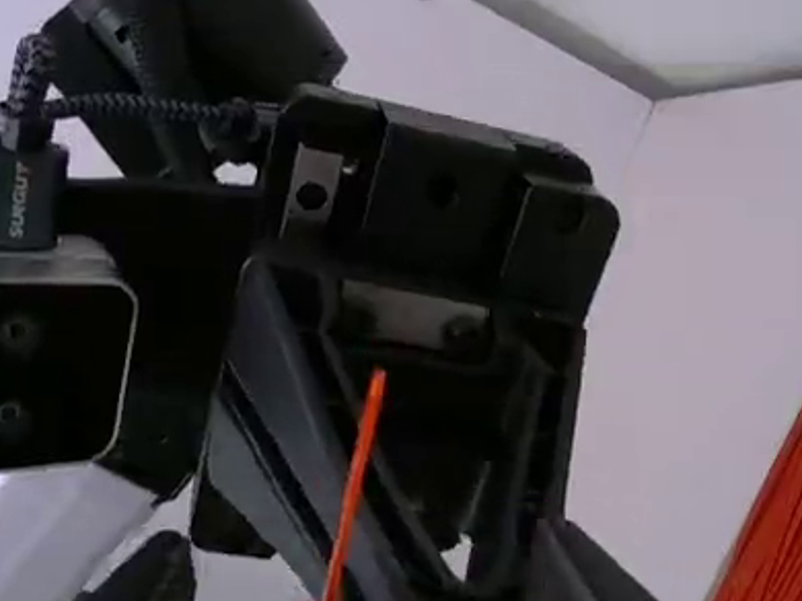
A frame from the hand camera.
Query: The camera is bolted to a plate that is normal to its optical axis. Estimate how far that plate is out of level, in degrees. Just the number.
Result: 73
